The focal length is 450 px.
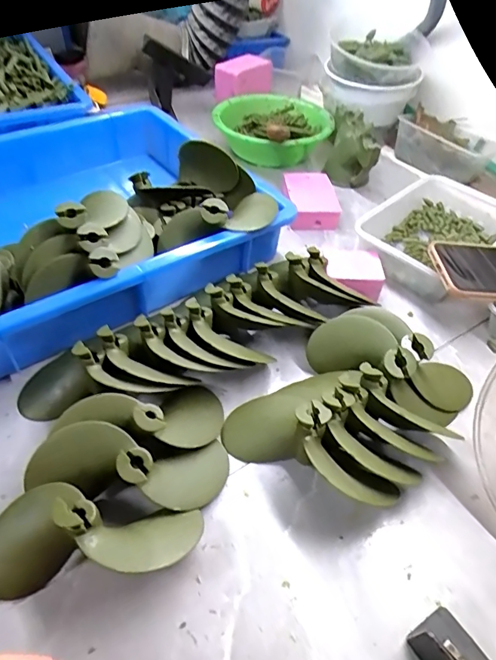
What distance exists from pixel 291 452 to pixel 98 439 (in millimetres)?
159

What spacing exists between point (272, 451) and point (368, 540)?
10.2cm

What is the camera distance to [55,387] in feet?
1.373

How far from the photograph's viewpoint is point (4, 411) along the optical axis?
15.94 inches

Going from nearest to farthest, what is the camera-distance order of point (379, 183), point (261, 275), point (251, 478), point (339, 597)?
point (339, 597), point (251, 478), point (261, 275), point (379, 183)

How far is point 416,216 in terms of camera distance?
0.637m

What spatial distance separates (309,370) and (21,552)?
293mm

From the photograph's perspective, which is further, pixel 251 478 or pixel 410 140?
pixel 410 140

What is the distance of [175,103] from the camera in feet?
2.931

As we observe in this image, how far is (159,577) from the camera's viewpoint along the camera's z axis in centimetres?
32.3

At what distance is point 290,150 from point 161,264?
37.6cm

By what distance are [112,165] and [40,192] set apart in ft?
0.397

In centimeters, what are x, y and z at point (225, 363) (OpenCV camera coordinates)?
(-2.0, 3.1, 40.5)

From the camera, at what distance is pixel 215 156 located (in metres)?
0.533

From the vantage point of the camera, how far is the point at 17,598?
12.29 inches

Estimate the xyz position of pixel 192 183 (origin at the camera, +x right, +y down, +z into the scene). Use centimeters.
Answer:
(-7.0, -18.3, 55.5)

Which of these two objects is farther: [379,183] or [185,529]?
[379,183]

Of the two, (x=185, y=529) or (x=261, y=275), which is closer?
(x=185, y=529)

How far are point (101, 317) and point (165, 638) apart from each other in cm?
28.7

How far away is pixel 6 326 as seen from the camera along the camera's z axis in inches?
14.98

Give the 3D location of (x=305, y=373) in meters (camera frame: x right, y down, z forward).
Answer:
(0.059, 0.046, 0.463)

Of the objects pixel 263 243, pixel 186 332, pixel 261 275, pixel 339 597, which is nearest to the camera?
pixel 339 597

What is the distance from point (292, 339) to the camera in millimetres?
493
